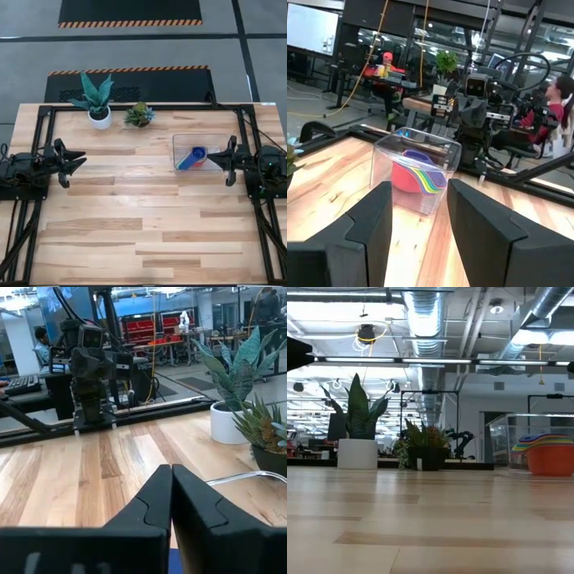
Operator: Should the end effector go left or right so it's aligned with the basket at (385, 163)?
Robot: left
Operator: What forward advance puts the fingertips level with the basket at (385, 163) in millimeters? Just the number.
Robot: 346
